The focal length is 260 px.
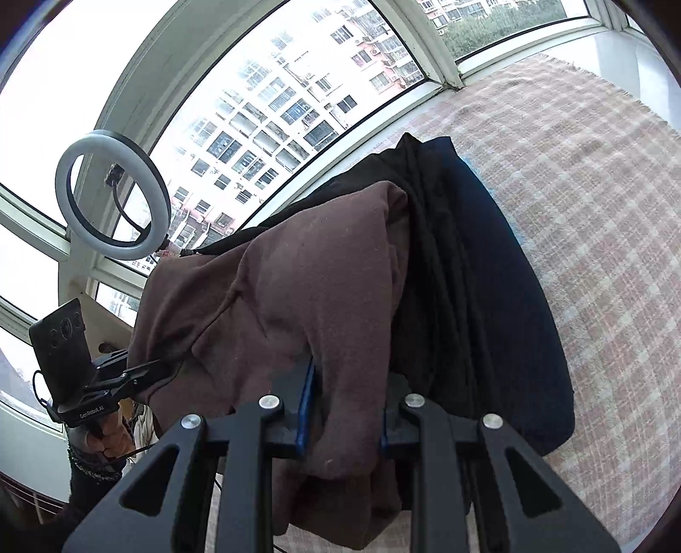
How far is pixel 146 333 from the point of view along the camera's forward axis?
0.625 feet

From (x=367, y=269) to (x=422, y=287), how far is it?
52mm

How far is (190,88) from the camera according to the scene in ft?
0.951

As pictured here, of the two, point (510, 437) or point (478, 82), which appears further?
point (478, 82)

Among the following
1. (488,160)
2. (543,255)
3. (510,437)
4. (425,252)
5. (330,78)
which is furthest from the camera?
(330,78)

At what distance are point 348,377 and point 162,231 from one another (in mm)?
377

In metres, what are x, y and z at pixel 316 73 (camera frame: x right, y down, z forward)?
(-0.043, -0.356, 0.330)

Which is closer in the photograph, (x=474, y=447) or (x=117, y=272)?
(x=474, y=447)

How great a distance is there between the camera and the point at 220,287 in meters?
0.182

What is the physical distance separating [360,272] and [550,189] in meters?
0.247

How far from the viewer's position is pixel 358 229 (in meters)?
0.106

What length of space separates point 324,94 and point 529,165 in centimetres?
34.7

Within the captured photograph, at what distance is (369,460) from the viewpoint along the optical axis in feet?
0.235

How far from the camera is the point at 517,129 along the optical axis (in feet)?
0.783

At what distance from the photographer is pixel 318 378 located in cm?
9.5

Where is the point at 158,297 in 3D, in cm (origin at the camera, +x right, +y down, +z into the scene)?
(-16.2, 1.0, 18.9)

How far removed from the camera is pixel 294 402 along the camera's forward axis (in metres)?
0.079

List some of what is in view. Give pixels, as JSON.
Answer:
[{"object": "checked cloth", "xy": [605, 179]}, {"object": "ring light", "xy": [113, 196]}]
